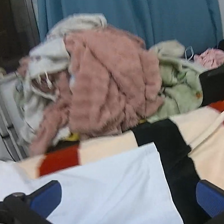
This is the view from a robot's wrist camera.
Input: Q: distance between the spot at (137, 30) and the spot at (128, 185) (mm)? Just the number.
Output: 1304
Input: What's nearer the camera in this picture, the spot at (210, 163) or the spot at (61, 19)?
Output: spot at (210, 163)
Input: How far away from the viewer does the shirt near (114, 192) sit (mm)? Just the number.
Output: 292
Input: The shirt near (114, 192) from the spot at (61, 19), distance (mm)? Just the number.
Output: 1294
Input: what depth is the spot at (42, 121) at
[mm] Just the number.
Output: 999
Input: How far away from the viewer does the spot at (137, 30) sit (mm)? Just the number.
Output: 1399
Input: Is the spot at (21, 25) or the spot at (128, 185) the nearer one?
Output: spot at (128, 185)
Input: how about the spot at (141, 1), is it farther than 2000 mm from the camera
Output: No
